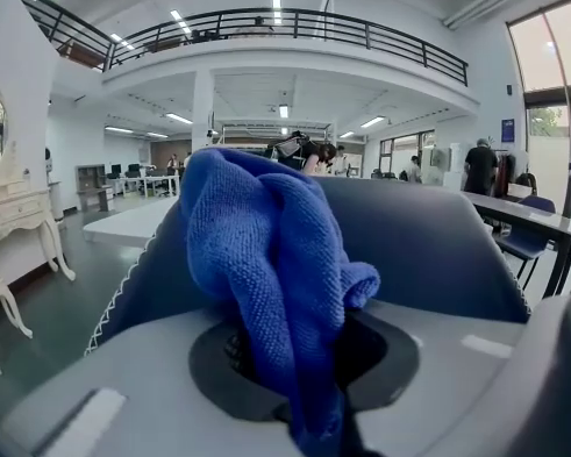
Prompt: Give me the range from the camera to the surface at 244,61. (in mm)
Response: 1917 mm

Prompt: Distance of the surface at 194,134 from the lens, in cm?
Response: 231 cm

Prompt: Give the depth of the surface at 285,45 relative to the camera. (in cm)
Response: 176 cm

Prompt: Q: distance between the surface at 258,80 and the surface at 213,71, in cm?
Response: 106 cm

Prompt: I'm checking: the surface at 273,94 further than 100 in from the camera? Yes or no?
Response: yes

